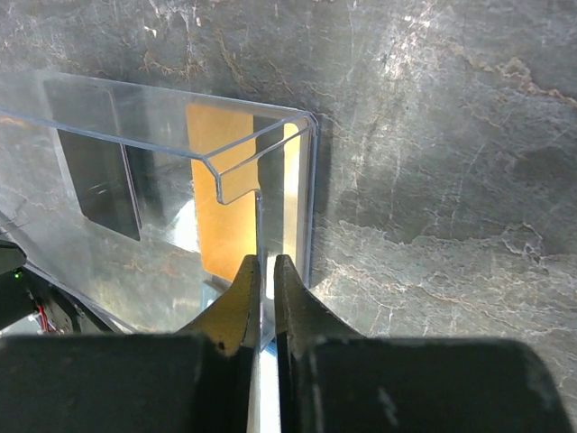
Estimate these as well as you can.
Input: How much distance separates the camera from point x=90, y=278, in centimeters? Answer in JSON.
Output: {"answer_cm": 36.6}
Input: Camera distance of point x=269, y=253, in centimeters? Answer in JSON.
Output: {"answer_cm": 18.0}
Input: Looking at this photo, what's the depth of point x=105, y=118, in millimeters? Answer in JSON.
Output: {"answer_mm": 167}
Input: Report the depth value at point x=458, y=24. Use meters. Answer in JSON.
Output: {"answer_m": 0.112}
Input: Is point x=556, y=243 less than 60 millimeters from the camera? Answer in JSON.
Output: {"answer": false}
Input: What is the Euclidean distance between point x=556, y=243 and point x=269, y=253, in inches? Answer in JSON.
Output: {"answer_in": 4.3}
